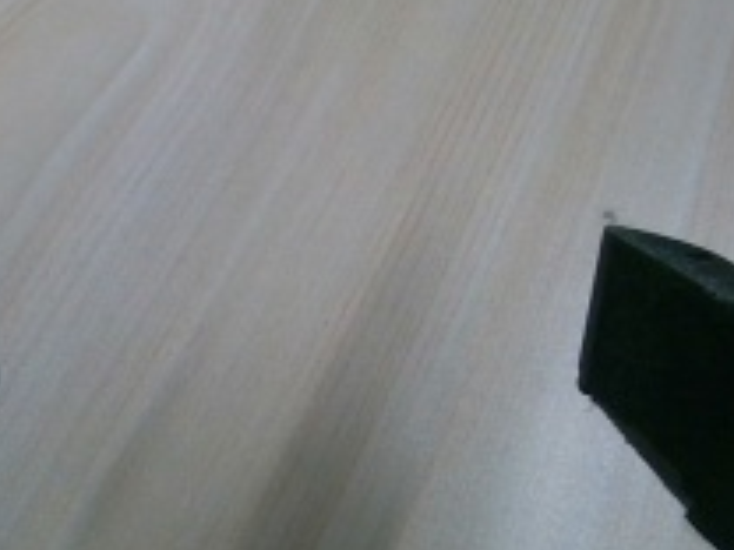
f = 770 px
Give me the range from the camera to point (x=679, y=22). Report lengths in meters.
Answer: 0.199 meters
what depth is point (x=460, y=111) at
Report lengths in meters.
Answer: 0.176 meters
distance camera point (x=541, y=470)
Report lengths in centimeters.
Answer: 14.8 centimeters
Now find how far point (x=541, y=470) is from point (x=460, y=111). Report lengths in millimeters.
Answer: 78 millimeters
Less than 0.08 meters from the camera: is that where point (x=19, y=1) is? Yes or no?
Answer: no
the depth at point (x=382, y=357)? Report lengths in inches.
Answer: 5.9 inches
